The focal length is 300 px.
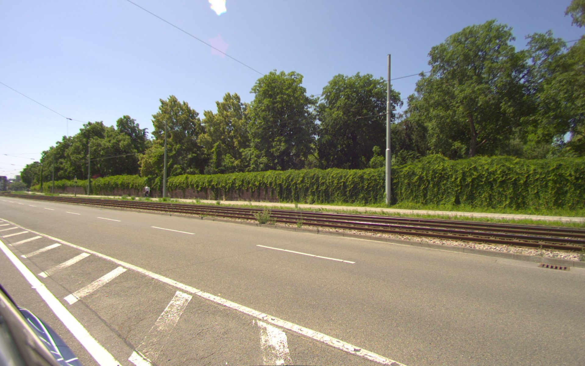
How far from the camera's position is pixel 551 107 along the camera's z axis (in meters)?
19.8

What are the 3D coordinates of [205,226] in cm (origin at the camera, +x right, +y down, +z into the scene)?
(-343, 180, 1269)

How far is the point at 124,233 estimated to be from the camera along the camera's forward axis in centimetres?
1009

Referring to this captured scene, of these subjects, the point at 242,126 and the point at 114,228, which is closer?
the point at 114,228

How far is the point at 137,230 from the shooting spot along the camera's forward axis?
35.9ft

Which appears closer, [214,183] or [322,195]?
[322,195]

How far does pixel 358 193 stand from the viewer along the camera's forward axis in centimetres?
2288

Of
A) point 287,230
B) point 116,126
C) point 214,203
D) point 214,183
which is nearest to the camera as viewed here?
point 287,230

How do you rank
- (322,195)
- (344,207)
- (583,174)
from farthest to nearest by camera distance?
1. (322,195)
2. (344,207)
3. (583,174)

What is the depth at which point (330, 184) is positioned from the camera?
2448 centimetres

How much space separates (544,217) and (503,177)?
3.05 metres

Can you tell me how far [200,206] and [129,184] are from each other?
92.6ft

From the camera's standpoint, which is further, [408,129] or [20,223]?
[408,129]

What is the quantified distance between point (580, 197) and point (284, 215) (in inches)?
586

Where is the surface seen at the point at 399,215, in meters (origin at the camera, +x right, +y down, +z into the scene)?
(5.81, 1.68, 15.89)

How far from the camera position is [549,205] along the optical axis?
51.4ft

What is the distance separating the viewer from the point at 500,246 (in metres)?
8.02

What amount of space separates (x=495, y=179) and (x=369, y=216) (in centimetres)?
759

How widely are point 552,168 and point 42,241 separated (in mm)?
21817

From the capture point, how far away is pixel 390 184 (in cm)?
2102

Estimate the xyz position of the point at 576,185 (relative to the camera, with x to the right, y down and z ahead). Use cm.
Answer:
(1431, 16, 1507)

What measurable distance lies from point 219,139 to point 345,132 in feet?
70.5

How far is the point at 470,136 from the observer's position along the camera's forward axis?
26688 mm
